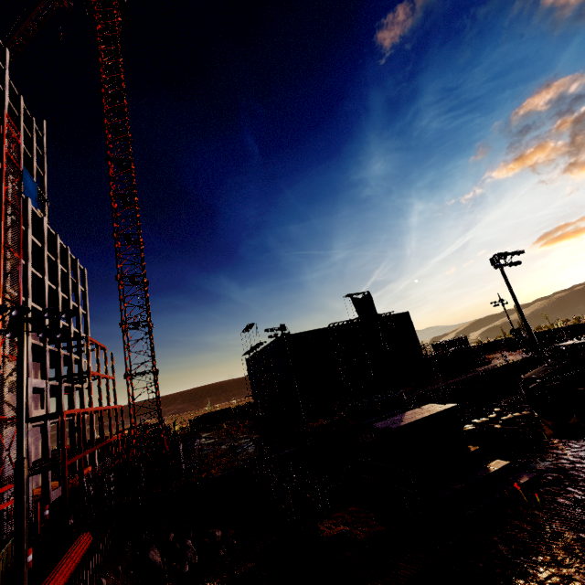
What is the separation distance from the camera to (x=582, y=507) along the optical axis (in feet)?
31.4

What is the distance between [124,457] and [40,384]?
37.7 ft

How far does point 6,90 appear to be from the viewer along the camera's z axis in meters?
40.2

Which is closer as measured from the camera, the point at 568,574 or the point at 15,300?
the point at 568,574

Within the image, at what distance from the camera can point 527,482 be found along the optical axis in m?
11.4

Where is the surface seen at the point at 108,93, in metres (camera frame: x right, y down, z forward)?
(-23.20, -25.04, 36.84)

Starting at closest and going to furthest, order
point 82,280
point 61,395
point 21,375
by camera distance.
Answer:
point 21,375
point 61,395
point 82,280

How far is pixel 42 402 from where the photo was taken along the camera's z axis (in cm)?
3025

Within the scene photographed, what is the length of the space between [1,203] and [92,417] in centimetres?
2242

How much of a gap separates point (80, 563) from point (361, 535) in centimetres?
1433

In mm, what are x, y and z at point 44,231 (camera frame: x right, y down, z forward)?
(-30305, -7423, 35719)

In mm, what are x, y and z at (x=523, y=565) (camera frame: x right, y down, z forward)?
(6337, 7492, 8031)

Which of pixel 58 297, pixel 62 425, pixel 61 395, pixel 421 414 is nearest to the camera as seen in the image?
pixel 421 414

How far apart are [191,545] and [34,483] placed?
28.6m

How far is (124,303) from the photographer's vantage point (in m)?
31.7

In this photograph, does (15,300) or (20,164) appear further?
(20,164)

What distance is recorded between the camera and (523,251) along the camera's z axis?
22312mm

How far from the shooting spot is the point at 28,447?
85.4 feet

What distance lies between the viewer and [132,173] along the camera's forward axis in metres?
34.3

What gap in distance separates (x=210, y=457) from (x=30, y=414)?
17070mm

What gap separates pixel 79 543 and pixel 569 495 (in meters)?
22.2

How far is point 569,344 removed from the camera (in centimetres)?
1672
